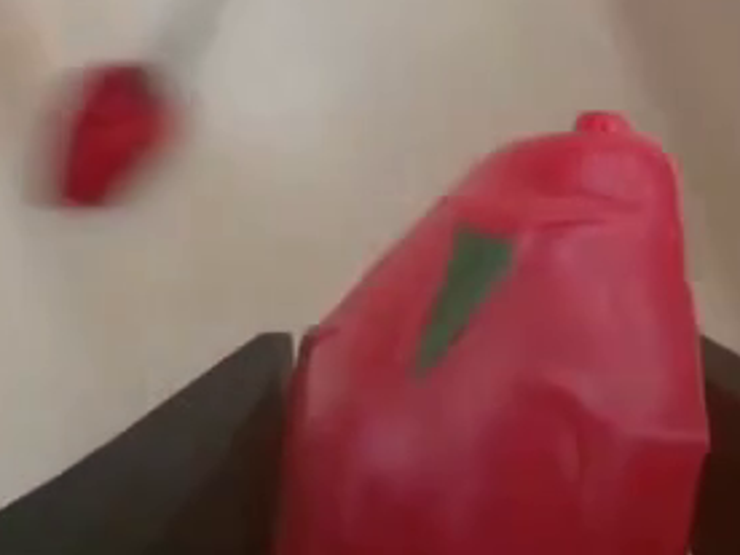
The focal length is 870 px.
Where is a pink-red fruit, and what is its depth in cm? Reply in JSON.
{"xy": [491, 435], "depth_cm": 8.5}
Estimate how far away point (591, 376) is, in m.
0.085
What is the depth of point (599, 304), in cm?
8.7
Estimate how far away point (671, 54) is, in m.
0.166
